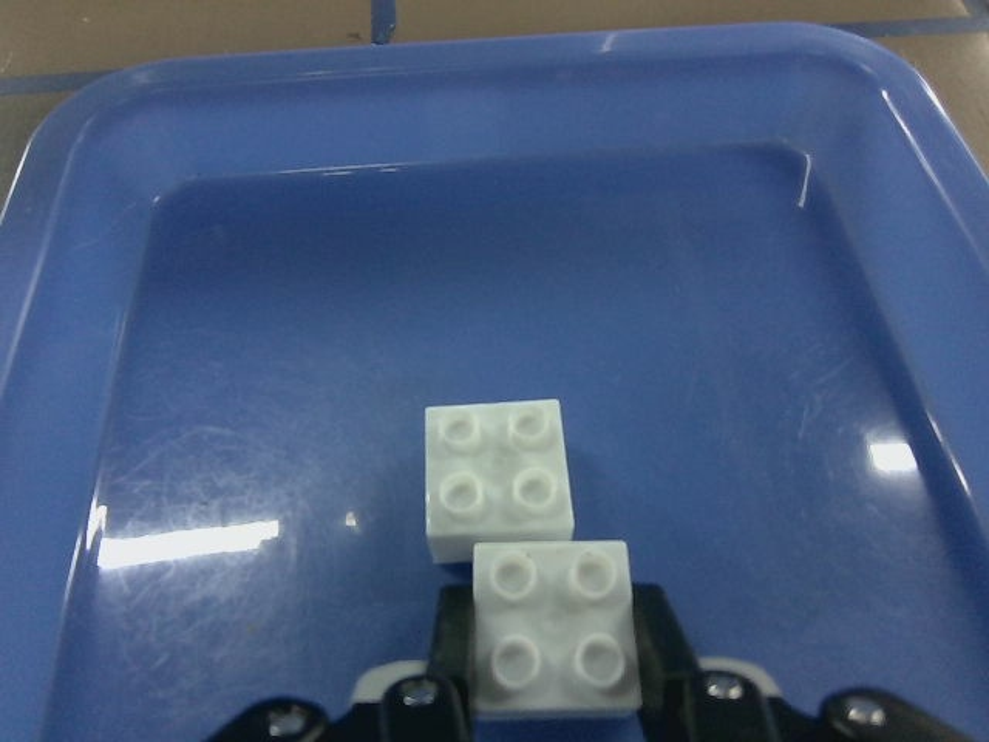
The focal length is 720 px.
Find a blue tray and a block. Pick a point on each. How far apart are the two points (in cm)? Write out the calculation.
Blue tray: pixel (708, 238), depth ≈ 22.3 cm
Block: pixel (496, 456), depth ≈ 16.1 cm
Difference across the image ≈ 8.9 cm
Depth difference = 22.3 − 16.1 = 6.2 cm
Straight-line distance = √(difference across the image² + depth difference²) = √(8.9² + 6.2²) = 10.8 cm
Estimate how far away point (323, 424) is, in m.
0.191
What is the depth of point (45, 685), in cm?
15.7
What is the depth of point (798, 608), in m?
0.164
